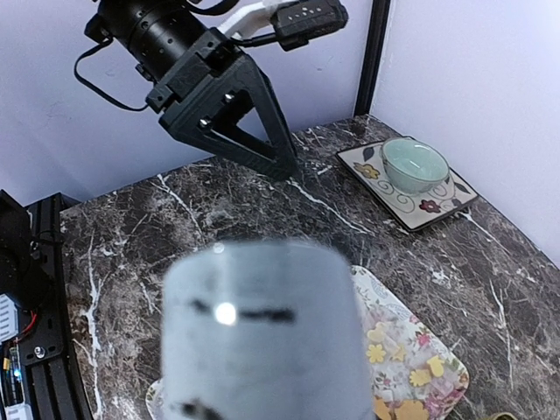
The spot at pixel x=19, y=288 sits 25.3 centimeters from the camera.
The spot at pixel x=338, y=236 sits 41.6 centimeters from the camera.
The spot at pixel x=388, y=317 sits 32.2 centimeters from the camera.
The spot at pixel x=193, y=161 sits 57.6 centimeters from the camera.
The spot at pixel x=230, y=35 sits 17.9 centimeters from the camera.
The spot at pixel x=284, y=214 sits 44.1 centimeters from the camera.
